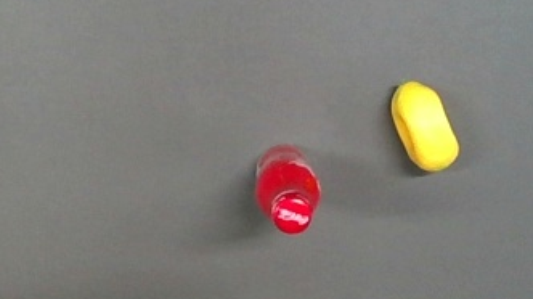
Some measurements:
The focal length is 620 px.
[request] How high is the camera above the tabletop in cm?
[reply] 62.2
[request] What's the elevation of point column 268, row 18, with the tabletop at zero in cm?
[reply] 0.0
